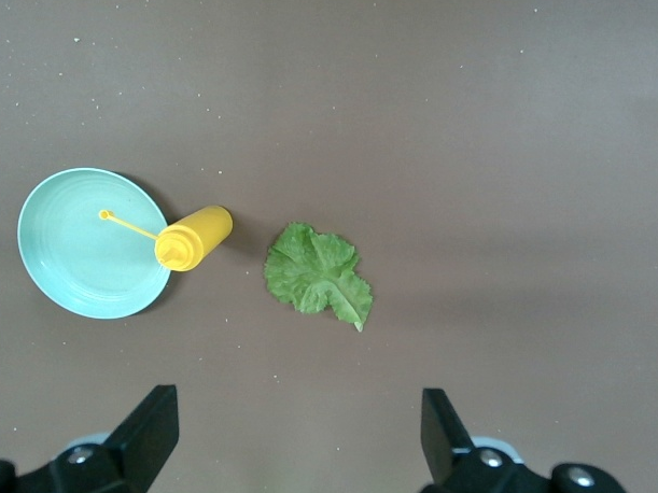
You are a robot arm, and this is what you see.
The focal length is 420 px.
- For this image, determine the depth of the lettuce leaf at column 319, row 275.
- Roughly 21.7 in.
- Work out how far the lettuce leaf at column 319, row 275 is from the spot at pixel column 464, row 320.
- Estimated: 8.3 in.
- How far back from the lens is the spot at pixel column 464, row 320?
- It's roughly 22.5 in from the lens.
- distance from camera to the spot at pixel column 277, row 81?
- The depth is 19.8 in.
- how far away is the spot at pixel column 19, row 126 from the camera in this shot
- About 20.5 in from the camera.
